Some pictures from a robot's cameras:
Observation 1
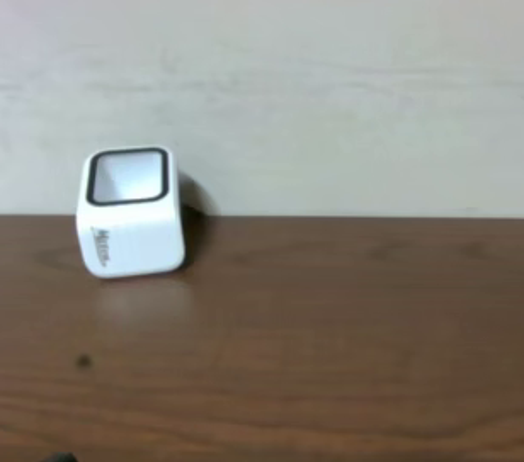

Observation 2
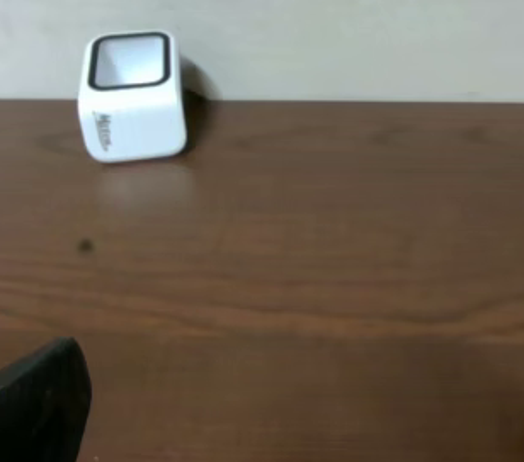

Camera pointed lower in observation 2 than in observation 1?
yes

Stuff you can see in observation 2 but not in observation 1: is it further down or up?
down

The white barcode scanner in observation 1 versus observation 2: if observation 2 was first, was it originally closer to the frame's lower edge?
no

